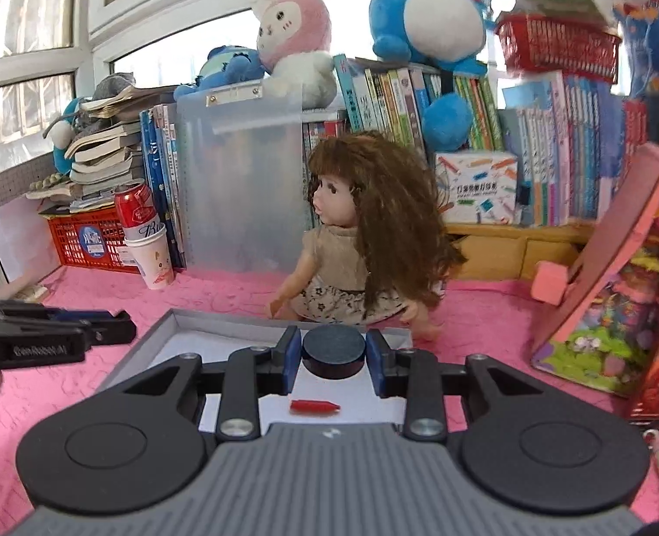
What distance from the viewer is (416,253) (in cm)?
32.9

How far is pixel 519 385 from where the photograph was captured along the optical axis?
0.231 feet

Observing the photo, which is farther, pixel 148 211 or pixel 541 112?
pixel 148 211

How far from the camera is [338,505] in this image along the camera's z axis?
0.04 m

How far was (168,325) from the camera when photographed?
38.2 cm

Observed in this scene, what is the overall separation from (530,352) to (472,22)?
476mm

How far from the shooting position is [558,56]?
0.31 m

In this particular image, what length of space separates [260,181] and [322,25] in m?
0.29

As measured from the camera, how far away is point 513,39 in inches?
13.21

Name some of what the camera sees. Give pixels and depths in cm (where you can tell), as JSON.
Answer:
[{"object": "pink toy house", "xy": [619, 310]}, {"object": "tray", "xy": [162, 328], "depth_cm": 37.2}, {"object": "thick dark round puck", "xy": [333, 352], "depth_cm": 12.8}]

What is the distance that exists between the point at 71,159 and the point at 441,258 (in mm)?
700

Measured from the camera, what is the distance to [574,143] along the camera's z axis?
353mm

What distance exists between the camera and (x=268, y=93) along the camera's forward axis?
1.388 ft

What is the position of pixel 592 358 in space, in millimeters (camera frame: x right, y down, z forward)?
(272, 97, 244)

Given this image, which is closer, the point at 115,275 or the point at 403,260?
the point at 403,260

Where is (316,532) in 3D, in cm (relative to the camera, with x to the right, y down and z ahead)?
(-0.2, 3.7, 3.4)

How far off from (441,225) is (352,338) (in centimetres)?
25.0
